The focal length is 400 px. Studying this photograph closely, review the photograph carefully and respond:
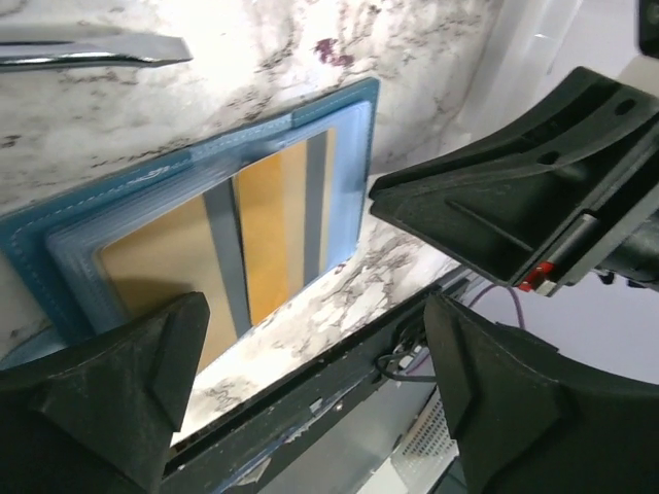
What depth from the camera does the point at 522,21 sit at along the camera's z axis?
22.2 centimetres

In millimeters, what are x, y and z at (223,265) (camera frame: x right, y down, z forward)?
(-42, 5, 156)

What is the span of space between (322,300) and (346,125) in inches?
5.00

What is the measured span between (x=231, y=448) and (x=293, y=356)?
7.9 cm

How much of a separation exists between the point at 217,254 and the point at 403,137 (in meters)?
0.141

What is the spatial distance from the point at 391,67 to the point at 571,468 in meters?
0.183

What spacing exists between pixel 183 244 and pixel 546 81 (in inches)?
9.22

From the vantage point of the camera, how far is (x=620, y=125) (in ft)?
0.522

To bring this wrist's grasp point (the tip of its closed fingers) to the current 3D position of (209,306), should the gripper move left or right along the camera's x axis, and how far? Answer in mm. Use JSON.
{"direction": "left", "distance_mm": 43}

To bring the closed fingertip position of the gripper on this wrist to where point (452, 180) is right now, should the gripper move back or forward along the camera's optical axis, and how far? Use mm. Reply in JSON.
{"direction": "forward", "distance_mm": 35}

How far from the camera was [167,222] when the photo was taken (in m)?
0.127

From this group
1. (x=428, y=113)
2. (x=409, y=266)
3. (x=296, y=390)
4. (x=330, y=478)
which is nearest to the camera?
(x=428, y=113)

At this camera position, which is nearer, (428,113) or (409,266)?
(428,113)

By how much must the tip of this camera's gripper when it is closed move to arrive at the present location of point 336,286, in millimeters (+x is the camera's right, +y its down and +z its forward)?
(9, 5, 125)

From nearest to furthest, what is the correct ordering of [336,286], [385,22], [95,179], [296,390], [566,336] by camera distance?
[95,179] < [385,22] < [336,286] < [296,390] < [566,336]

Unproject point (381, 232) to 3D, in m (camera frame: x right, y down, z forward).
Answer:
(0.034, -0.014, 0.286)

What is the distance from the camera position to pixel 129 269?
4.92 inches

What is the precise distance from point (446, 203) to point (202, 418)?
0.179m

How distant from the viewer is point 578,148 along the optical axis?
0.166m

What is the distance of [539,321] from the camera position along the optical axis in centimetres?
73.1

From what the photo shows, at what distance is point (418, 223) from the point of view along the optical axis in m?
0.200

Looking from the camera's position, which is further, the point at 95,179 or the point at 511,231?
the point at 511,231

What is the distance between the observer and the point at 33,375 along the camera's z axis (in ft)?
0.240

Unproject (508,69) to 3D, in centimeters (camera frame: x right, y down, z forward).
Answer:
(10.2, -10.7, 23.4)

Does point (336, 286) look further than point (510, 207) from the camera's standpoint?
Yes

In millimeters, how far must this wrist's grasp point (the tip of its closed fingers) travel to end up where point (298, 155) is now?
59

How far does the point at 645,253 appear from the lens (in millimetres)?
196
